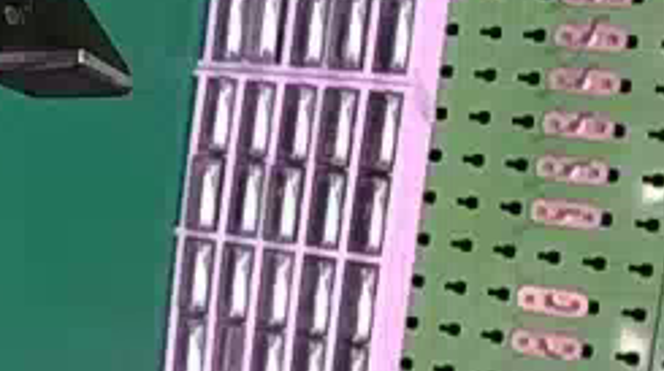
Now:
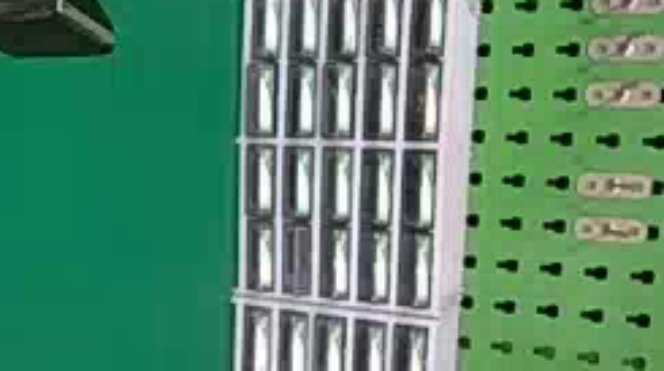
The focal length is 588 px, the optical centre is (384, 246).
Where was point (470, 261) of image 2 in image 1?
[406, 363]
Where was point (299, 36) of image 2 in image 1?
[249, 134]
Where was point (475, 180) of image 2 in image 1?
[418, 283]
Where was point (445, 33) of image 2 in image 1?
[396, 150]
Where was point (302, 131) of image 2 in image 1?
[244, 229]
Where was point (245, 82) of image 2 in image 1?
[189, 173]
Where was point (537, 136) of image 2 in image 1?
[482, 246]
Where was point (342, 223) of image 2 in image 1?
[278, 328]
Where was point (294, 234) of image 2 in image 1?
[226, 333]
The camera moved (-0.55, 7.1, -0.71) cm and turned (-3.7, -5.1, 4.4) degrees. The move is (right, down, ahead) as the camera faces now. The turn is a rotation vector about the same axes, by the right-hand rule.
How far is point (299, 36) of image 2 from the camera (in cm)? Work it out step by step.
Match in image 1: (249, 134)
Lens distortion: small
Without the rotation = (249, 134) rotated by (3.7, 5.1, -4.4) degrees = (292, 105)
Shift in y = 105 − 36 = 69 px
Pixels from centre = 105 − 246 = -141 px
Depth = (focal length × move down − pixels from centre × move ahead) / shift = (588 × 7.1 − (-141) × (-0.71)) / 69 = (4174.8 − 100.11) / 69 = 4074.69 / 69 = 59.1 cm
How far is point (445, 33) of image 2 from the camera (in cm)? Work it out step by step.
Match in image 1: (396, 150)
Lens distortion: small
Without the rotation = (396, 150) rotated by (3.7, 5.1, -4.4) degrees = (440, 107)
Shift in y = 107 − 33 = 74 px
Pixels from centre = 107 − 246 = -139 px
Depth = (focal length × move down − pixels from centre × move ahead) / shift = (588 × 7.1 − (-139) × (-0.71)) / 74 = (4174.8 − 98.69) / 74 = 4076.11 / 74 = 55.1 cm
